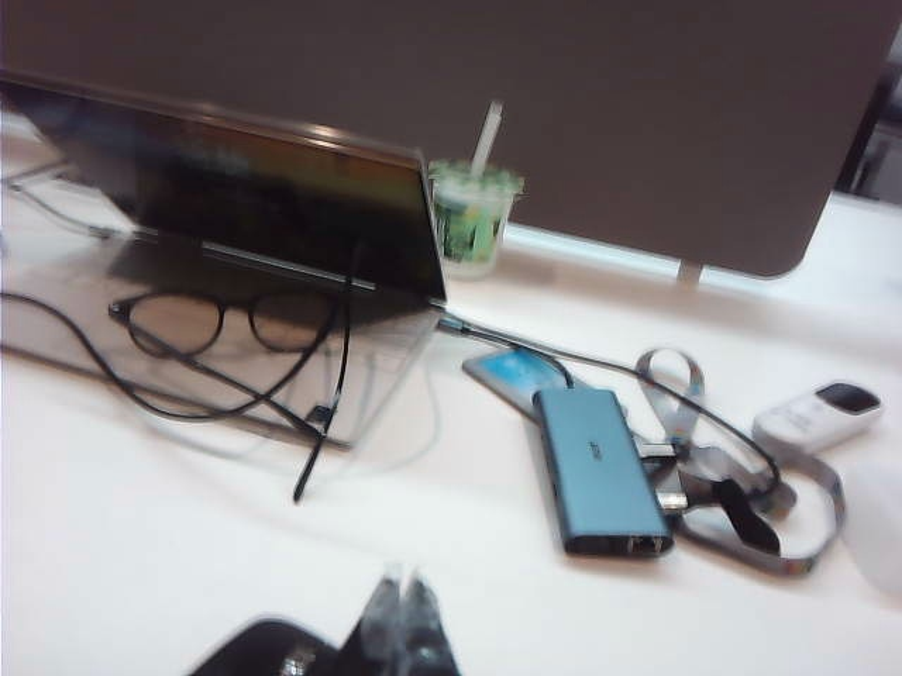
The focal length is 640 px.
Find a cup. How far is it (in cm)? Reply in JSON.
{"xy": [471, 203], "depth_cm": 57.4}
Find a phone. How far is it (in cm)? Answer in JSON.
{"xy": [515, 373], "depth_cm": 46.9}
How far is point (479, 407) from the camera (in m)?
0.430
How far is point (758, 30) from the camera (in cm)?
58.5
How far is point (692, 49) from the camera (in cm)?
60.4
